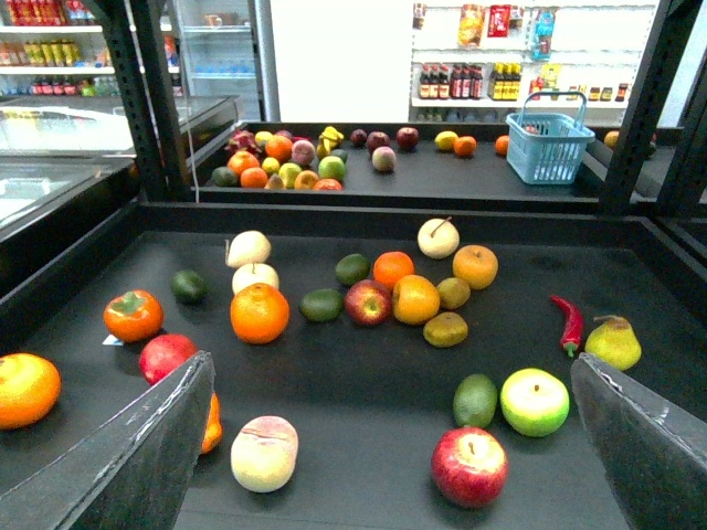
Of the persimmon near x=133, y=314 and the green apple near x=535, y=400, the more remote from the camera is the persimmon.
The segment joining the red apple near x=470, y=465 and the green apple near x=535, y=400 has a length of 0.143 m.
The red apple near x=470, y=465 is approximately 0.080 m in width.
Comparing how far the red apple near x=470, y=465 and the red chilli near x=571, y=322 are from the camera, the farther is the red chilli.
